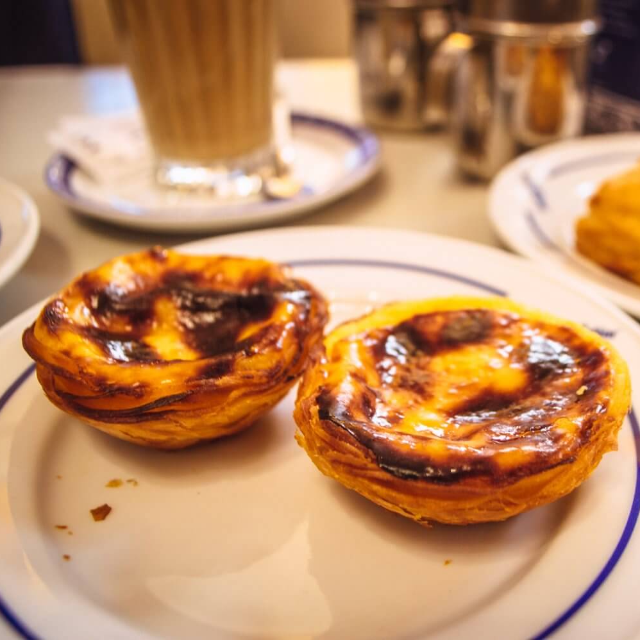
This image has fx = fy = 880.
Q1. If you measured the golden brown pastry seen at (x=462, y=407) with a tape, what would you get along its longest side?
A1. 8.2 centimetres

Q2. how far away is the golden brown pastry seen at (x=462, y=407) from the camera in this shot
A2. 22.7 centimetres

